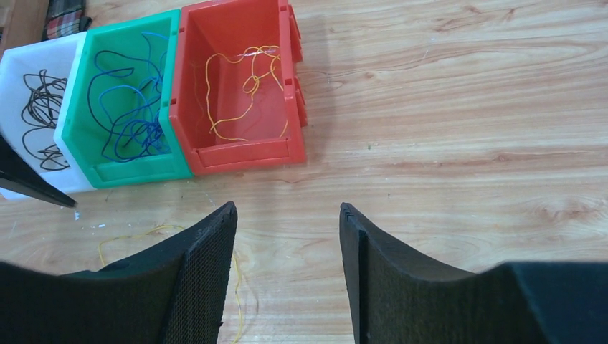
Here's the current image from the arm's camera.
Is the white bin at (51, 55)'s pixel x-coordinate less than half the image width?
Answer: Yes.
Which way should the gripper drift, left or right, to bump into the white bin at (51, 55)?
Answer: Left.
